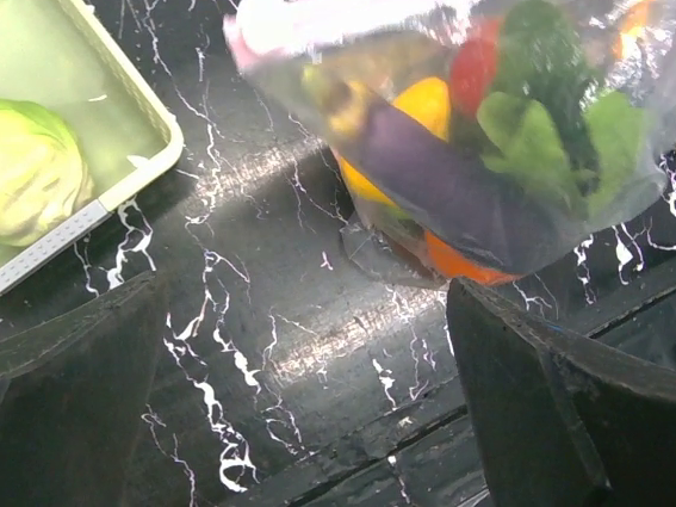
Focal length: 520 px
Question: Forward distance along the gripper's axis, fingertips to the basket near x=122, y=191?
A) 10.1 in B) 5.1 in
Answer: B) 5.1 in

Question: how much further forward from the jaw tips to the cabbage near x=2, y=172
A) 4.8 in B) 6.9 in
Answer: A) 4.8 in

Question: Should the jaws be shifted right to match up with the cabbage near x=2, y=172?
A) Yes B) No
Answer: B) No

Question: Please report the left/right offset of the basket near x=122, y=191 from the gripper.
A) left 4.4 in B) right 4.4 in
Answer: A) left 4.4 in

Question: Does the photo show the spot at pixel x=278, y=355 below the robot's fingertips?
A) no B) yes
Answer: B) yes

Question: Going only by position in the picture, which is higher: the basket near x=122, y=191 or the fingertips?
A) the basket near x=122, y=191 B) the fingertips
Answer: A) the basket near x=122, y=191

